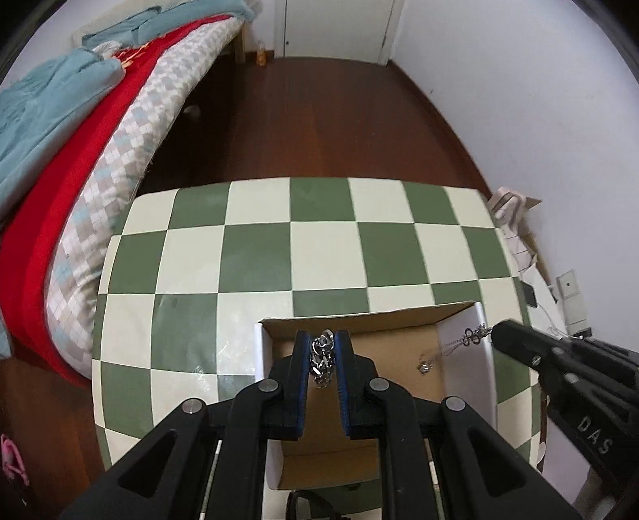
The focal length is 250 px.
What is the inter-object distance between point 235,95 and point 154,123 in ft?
3.396

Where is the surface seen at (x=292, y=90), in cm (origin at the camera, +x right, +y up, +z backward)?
(-15.8, 99.6, -120.8)

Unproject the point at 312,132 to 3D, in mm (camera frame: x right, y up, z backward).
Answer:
(-33, 581, -1025)

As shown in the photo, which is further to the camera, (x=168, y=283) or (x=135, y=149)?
(x=135, y=149)

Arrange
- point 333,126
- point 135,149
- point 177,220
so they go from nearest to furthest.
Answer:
point 177,220 → point 135,149 → point 333,126

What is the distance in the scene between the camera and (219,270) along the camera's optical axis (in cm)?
24.0

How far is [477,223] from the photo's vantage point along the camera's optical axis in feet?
1.005

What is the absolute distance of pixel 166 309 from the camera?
21.6cm

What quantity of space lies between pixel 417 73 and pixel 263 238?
175.9cm

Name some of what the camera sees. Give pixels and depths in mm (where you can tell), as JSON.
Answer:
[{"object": "thin silver chain", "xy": [473, 336]}, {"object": "open brown cardboard box", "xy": [358, 321], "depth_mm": 178}, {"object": "chunky silver link chain", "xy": [322, 355]}]

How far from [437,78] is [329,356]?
1645 mm

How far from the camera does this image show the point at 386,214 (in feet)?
0.955

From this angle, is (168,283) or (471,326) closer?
(471,326)

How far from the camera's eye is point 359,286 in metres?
0.247

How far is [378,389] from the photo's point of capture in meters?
0.072

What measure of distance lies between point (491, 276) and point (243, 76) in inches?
70.06

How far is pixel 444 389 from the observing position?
204 mm

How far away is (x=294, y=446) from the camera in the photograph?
6.87 inches
